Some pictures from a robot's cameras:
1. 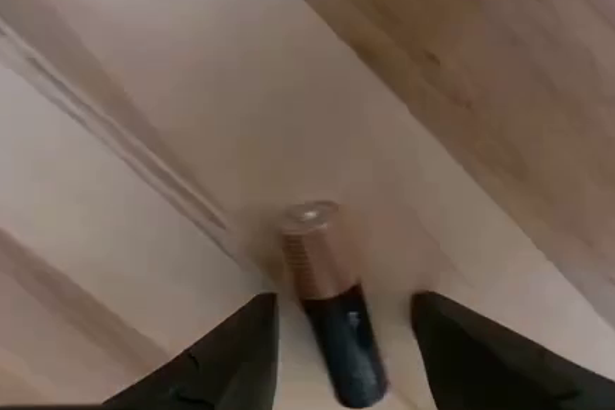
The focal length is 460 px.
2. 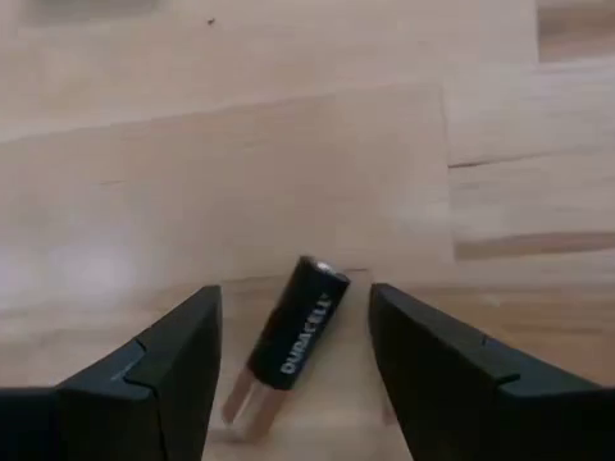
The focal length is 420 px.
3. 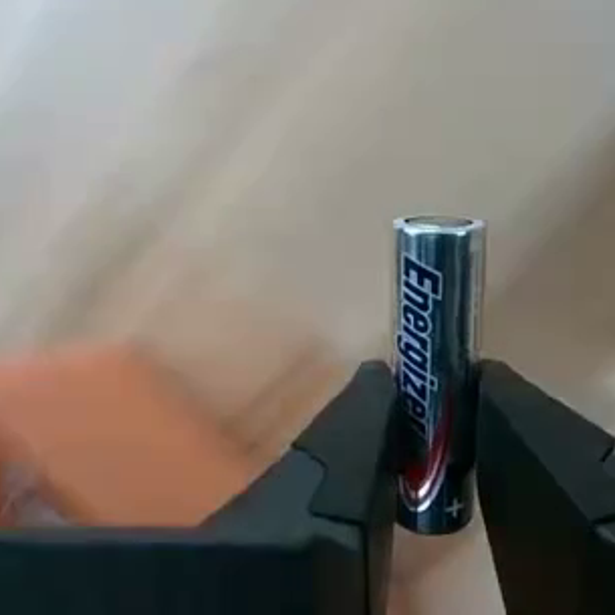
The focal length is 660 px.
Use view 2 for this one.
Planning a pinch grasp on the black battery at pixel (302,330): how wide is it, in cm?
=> 1.4 centimetres
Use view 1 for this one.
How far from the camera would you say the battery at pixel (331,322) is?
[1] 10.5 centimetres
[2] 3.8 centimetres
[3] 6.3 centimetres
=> [1]
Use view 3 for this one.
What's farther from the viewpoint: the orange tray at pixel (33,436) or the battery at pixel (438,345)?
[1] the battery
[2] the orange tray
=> [2]
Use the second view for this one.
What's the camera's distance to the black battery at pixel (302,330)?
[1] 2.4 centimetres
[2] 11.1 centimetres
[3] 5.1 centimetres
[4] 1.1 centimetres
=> [2]
